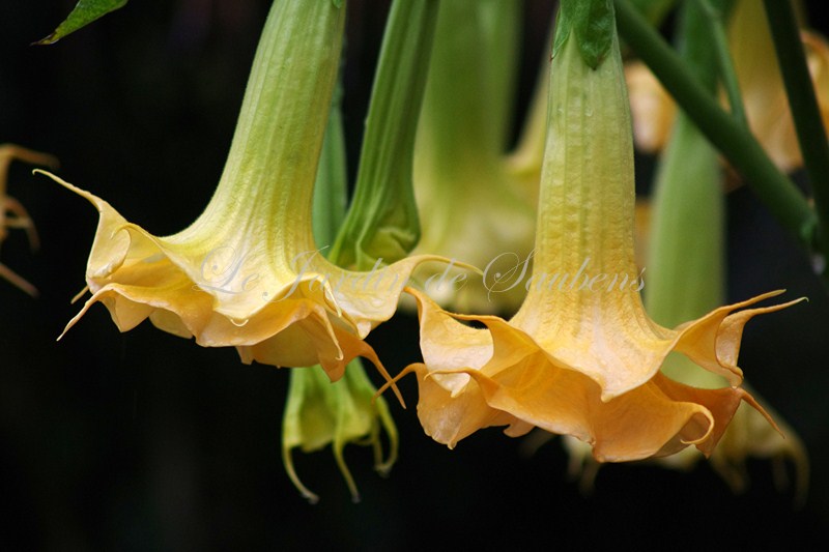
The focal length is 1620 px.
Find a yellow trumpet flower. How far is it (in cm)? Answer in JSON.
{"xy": [583, 309], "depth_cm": 67.4}
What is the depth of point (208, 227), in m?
0.70
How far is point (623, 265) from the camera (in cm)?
68.2
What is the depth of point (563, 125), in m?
0.69
